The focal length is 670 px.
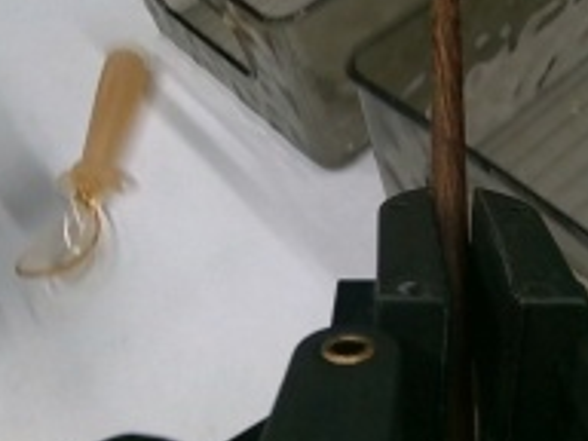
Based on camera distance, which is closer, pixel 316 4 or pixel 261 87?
pixel 316 4

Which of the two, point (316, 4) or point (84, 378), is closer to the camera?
point (316, 4)

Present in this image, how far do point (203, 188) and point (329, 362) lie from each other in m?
0.220

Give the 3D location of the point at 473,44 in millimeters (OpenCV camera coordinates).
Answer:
(61, -60, 217)

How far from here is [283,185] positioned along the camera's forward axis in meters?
0.271

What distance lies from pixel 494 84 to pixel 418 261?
0.587 ft

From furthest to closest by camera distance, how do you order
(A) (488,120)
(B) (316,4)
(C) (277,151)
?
(C) (277,151) > (A) (488,120) > (B) (316,4)

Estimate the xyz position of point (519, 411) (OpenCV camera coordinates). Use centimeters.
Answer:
(2.5, 2.1, 7.2)

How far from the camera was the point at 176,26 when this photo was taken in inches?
12.14

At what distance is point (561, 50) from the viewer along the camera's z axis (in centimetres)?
25.2

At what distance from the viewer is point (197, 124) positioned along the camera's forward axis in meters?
0.305

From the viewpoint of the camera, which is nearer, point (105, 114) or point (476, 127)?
point (476, 127)

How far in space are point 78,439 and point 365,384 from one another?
0.631ft

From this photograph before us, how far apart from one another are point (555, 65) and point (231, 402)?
17.8 cm

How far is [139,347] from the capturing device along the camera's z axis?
0.802 ft

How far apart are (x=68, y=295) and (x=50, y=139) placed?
0.300 feet

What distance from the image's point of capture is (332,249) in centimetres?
24.5

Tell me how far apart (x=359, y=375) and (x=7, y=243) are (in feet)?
0.851

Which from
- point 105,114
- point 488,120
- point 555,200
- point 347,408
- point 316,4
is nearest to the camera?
point 347,408

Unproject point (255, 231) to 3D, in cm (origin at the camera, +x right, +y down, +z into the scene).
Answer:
(-1.4, 0.4, 26.1)

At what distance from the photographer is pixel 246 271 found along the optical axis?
251 mm

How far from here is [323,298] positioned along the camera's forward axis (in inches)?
9.21

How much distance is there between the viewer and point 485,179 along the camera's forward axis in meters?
0.156
